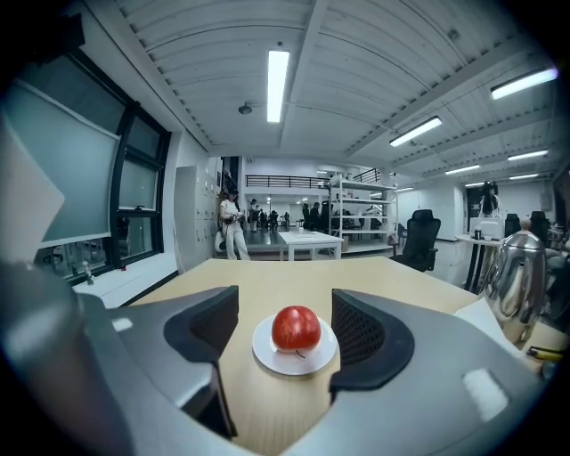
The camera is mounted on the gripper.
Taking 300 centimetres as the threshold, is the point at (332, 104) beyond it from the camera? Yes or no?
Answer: No.
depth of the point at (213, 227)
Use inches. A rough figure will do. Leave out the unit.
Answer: 100
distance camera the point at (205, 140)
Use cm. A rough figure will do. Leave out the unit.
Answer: 246
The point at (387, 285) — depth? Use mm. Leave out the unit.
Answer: 367
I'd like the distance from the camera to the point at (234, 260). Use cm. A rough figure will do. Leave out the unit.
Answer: 66
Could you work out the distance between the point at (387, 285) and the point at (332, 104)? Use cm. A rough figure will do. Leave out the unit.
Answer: 251
